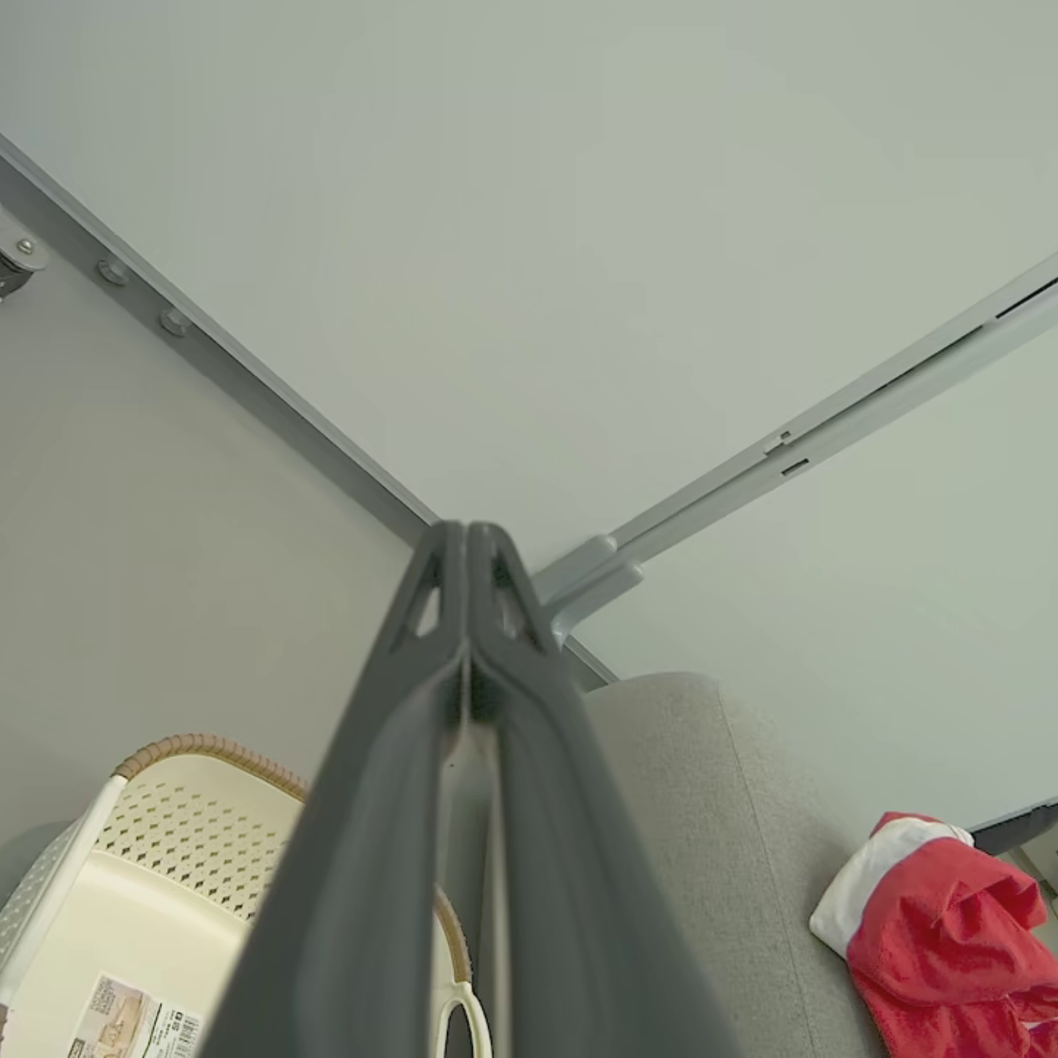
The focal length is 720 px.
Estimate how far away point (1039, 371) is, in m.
0.804
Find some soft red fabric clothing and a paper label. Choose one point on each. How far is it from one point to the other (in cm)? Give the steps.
Soft red fabric clothing: pixel (963, 982), depth: about 45.8 cm
Paper label: pixel (121, 1016), depth: about 46.1 cm
Difference across the image: about 55.5 cm
Depth difference = 46.1 - 45.8 = 0.3 cm
Distance = sqrt(difference across the image^2 + depth difference^2) = sqrt(55.5^2 + 0.3^2) = 55.5 cm
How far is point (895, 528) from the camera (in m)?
0.947
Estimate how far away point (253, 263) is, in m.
0.789
